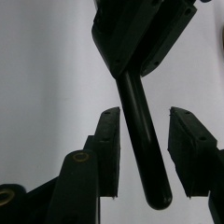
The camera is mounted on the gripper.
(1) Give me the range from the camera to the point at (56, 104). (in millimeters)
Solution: 177 mm
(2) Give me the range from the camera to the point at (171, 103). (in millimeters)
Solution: 231 mm
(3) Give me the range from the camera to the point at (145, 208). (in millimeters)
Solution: 199 mm
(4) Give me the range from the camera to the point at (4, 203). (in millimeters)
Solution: 55 mm
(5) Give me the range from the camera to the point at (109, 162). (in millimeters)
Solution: 73 mm
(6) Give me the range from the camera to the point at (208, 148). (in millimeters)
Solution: 69 mm
